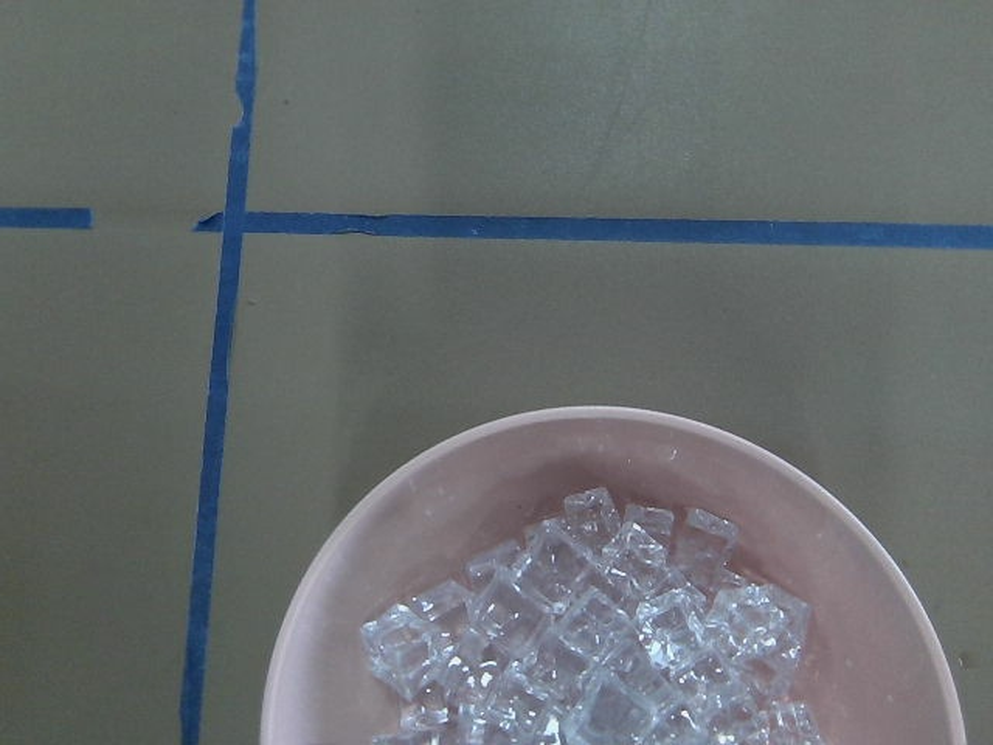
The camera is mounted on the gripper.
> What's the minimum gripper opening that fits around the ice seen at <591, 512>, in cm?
Around 2.1 centimetres.
